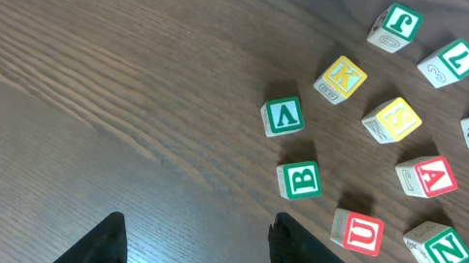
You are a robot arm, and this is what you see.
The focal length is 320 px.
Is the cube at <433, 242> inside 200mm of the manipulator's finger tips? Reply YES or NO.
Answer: NO
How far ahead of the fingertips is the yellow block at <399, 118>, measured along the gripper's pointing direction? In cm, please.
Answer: 18.0cm
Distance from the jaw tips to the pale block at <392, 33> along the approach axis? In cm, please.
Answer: 22.6cm
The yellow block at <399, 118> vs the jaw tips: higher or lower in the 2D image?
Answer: higher
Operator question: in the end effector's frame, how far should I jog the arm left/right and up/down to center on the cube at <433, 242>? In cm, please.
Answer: 19.9cm right, 13.4cm down
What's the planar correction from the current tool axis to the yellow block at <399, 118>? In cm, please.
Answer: 18.1cm right, 4.9cm down
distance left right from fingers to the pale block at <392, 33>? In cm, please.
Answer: 18.3cm right
